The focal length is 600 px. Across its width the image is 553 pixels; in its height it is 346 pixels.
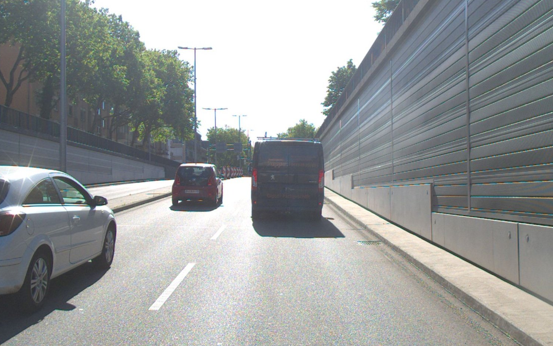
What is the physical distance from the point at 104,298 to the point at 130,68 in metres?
68.4

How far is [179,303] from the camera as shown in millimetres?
6749

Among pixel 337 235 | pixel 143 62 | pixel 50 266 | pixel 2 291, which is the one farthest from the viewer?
pixel 143 62

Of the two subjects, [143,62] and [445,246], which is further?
[143,62]

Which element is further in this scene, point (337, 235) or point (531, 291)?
point (337, 235)

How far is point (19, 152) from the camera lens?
3277 centimetres

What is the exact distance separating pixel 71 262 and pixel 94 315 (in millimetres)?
1212

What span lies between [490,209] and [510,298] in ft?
6.12

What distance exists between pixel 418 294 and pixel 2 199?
4.81 meters

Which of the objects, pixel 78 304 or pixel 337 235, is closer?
pixel 78 304

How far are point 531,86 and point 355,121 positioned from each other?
50.4 feet

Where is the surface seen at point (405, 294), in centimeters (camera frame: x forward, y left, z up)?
(733, -159, -142)

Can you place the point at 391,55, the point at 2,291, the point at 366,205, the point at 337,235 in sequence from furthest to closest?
the point at 366,205
the point at 391,55
the point at 337,235
the point at 2,291

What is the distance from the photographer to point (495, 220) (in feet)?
25.6

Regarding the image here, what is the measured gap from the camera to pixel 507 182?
7499 mm

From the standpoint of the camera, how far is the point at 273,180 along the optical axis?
16.0 m

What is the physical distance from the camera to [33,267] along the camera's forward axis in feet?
19.9

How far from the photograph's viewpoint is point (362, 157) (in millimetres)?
20348

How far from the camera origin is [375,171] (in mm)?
17887

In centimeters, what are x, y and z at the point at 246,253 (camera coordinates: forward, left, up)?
(1063, 53, -135)

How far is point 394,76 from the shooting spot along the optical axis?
14.6 metres

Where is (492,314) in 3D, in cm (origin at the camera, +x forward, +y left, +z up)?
(619, -225, -140)

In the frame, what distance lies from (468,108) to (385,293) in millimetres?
3188
